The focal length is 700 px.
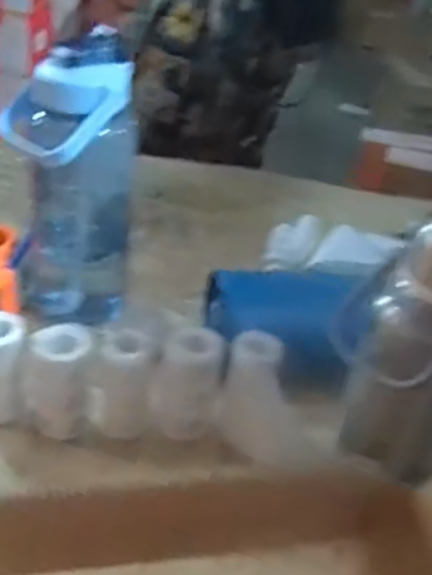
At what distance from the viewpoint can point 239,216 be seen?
108.5 cm

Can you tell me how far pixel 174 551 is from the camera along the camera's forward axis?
0.526 meters

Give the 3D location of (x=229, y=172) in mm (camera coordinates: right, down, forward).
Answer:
(22, -196, 1240)

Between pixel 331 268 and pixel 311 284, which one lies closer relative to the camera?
pixel 311 284

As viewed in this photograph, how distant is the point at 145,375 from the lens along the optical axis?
62.0 centimetres

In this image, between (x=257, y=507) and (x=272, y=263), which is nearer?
(x=257, y=507)

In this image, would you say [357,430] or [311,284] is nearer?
[357,430]

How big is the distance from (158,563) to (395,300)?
0.923 feet

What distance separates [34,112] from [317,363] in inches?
15.18

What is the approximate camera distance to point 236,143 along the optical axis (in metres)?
1.770

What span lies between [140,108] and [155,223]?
2.108 feet

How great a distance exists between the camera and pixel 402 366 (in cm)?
58.8

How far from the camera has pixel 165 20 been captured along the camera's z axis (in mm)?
1499

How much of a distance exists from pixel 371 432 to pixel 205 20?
1123 mm

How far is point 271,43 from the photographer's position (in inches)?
63.45

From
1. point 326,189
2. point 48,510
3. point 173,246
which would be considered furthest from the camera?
point 326,189

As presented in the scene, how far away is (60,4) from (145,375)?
1229 millimetres

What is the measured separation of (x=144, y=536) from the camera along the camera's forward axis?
520 millimetres

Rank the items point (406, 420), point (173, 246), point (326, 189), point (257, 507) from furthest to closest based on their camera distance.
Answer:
point (326, 189) → point (173, 246) → point (406, 420) → point (257, 507)

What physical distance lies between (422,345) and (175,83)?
1143mm

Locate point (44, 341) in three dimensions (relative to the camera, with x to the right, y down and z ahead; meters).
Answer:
(-0.150, 0.047, 0.599)

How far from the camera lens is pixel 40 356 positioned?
595 millimetres

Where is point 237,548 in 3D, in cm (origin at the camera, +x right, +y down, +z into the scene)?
(1.7, 20.6, 53.7)
